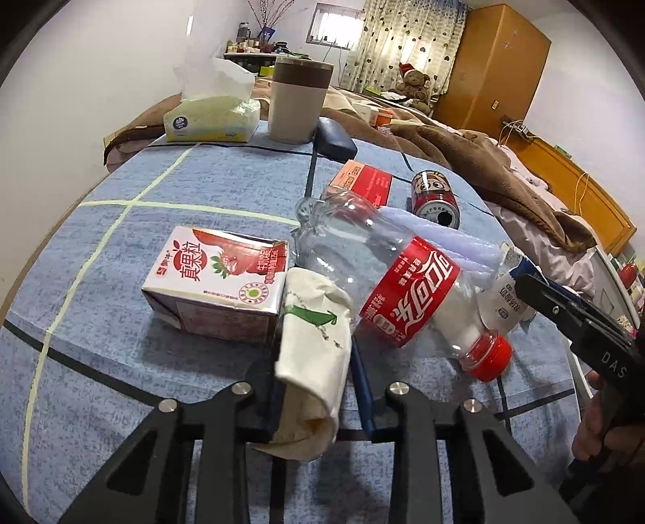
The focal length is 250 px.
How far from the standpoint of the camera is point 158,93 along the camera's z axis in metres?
0.98

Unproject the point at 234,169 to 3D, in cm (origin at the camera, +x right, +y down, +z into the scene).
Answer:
(-9.3, -12.0, 24.5)

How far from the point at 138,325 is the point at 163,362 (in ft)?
0.10

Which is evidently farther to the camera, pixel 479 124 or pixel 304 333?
pixel 479 124

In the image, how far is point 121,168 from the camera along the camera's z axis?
21.9cm

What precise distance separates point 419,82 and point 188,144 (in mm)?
2566

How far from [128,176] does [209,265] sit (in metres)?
0.22

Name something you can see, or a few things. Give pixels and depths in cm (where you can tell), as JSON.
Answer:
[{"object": "strawberry milk carton", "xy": [218, 282], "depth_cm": 11.2}, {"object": "clear cola bottle", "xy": [403, 290]}, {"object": "blue cloth", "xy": [161, 194], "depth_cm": 19.6}, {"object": "tissue box", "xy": [214, 117], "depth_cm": 26.6}, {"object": "crumpled white paper cup", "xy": [315, 347], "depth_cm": 8.6}]

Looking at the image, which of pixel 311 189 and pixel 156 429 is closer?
pixel 156 429

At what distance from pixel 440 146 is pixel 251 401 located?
795mm

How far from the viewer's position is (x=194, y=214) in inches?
7.28

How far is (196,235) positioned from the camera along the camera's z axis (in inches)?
4.95

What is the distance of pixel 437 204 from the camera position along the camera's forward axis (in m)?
0.21

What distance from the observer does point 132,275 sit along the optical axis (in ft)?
0.45

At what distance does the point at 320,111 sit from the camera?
0.31m

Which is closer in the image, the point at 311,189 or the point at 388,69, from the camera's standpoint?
the point at 311,189

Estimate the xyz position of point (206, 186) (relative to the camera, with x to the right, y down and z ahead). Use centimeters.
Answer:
(-11.0, -8.9, 21.5)

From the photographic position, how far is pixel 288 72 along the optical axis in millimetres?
245
